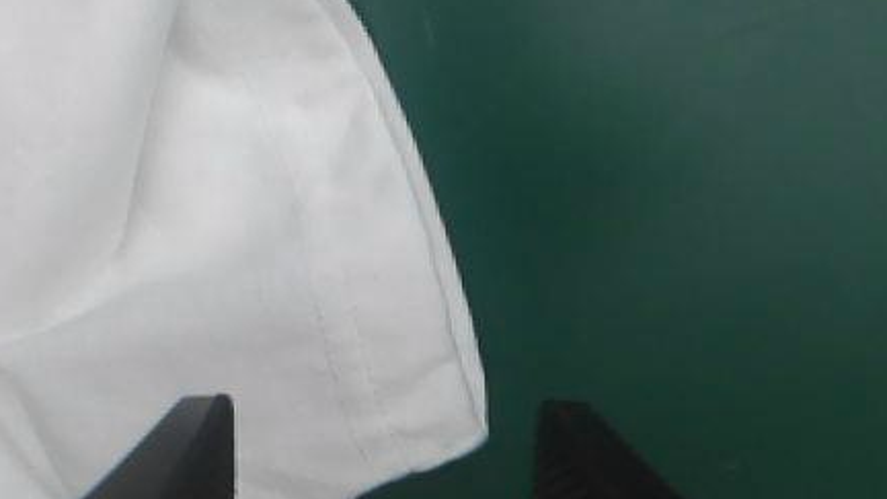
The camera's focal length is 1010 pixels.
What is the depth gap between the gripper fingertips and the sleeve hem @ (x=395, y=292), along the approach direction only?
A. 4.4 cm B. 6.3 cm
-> B. 6.3 cm
